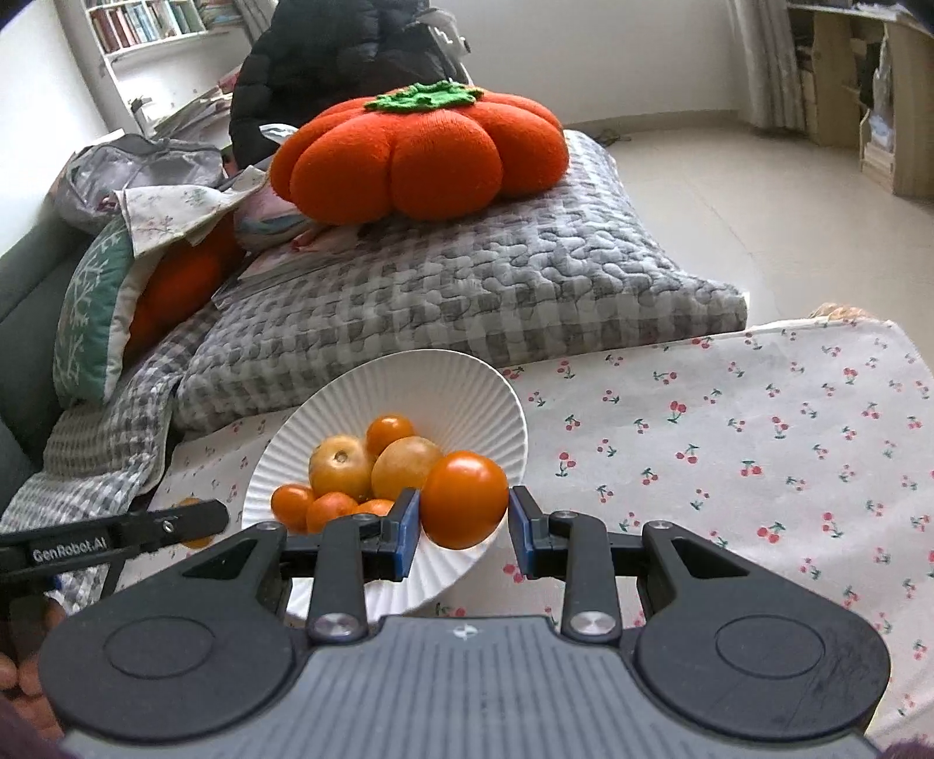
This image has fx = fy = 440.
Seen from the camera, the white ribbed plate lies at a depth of 30.9 cm.
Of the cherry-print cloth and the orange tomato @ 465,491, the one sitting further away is the cherry-print cloth.
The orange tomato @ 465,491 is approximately 2.8 cm in width.
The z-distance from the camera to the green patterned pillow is 45.1 cm.
